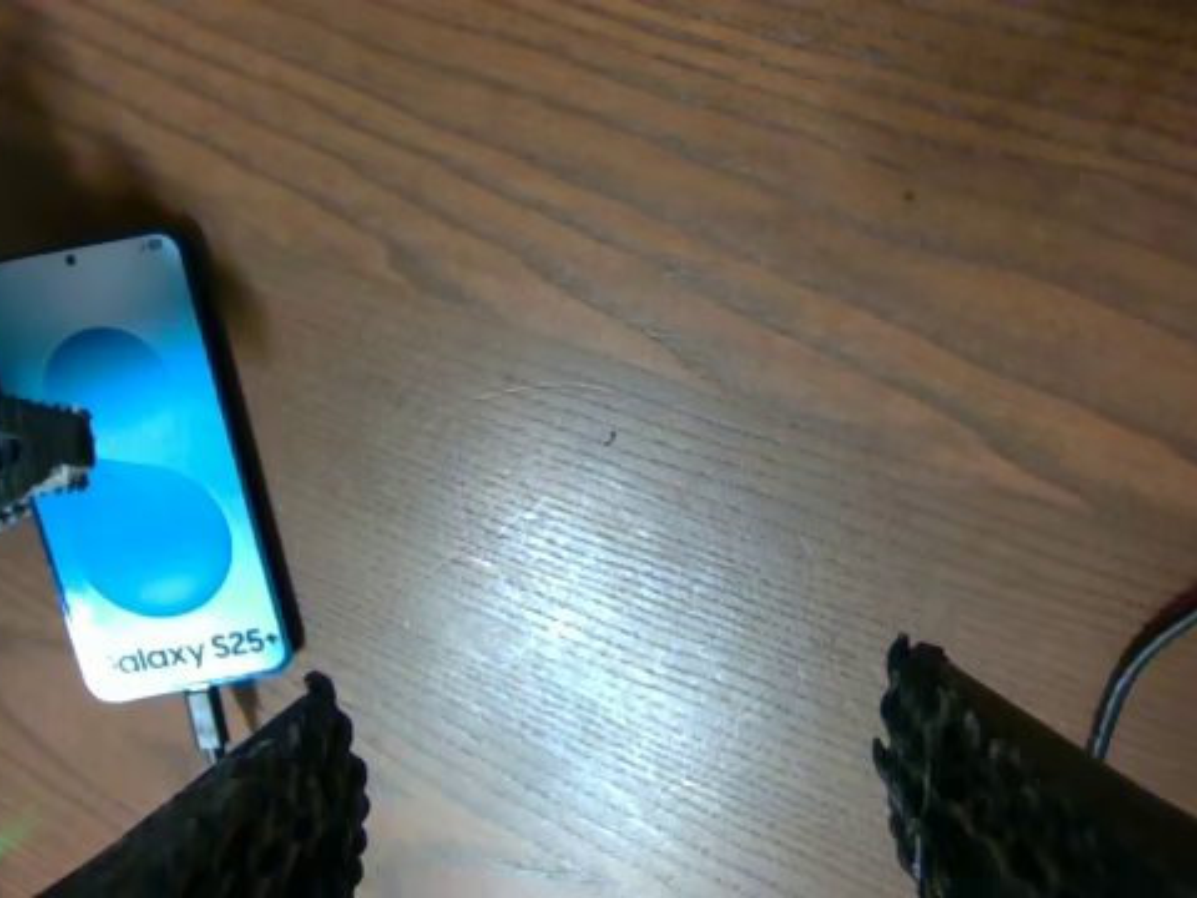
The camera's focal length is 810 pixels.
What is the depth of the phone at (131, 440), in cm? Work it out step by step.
True span ≈ 15.5 cm
Edges: (73, 248), (205, 685)
Apparent span = √((205 - 73)² + (685 - 248)²) = 457 px
Distance = focal length × true span / apparent span = 810 × 15.5 / 457 = 27.5 cm
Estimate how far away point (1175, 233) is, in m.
0.190
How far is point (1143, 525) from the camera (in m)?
0.206
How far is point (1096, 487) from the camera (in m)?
0.208
